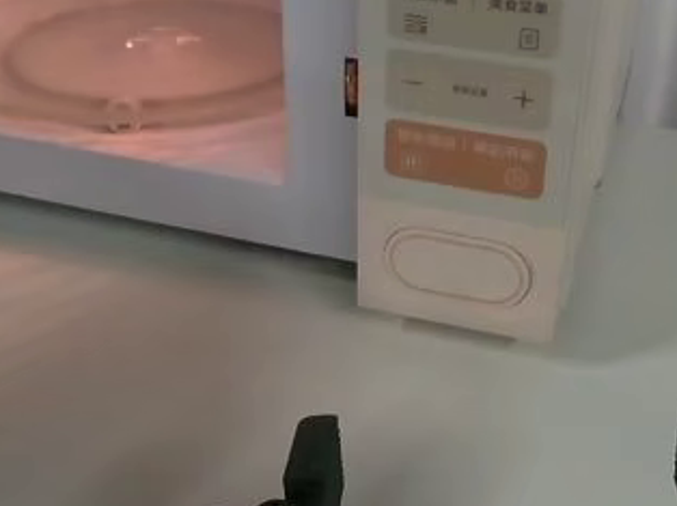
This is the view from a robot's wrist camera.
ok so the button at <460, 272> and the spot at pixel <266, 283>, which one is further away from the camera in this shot For the button at <460, 272> versus the spot at pixel <266, 283>, the deeper object is the spot at pixel <266, 283>.
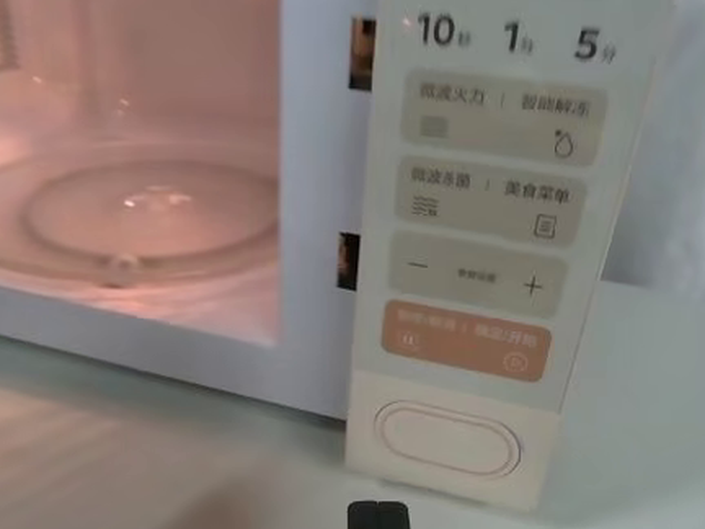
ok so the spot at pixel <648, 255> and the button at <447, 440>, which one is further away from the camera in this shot For the spot at pixel <648, 255> versus the button at <447, 440>, the deeper object is the spot at pixel <648, 255>.
